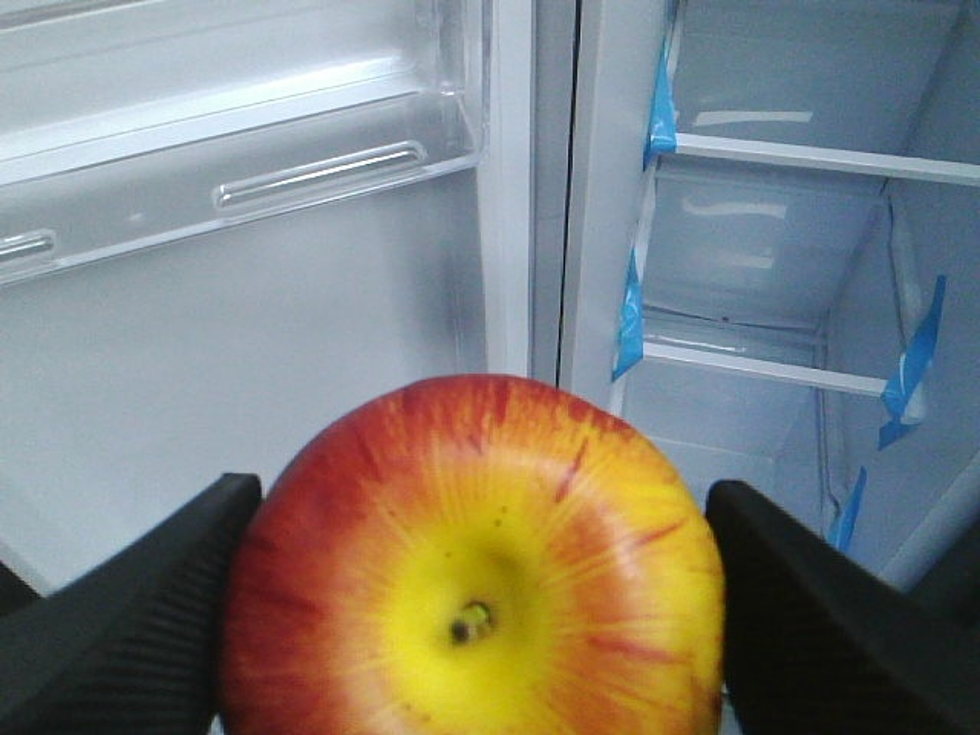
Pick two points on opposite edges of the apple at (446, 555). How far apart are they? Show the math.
Physical size ≈ 6.3 cm
Edges: (236, 555), (717, 555)
Apparent size = 717 - 236 = 481 px
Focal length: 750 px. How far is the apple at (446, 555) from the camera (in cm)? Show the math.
Depth = focal length · physical size / apparent size = 750 · 6.3 / 481 = 9.8 cm
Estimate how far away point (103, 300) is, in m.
0.376
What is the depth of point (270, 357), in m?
0.446
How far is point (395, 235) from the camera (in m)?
0.419
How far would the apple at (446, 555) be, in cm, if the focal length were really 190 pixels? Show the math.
Depth = focal length · physical size / apparent size = 190 · 6.3 / 481 = 2.5 cm
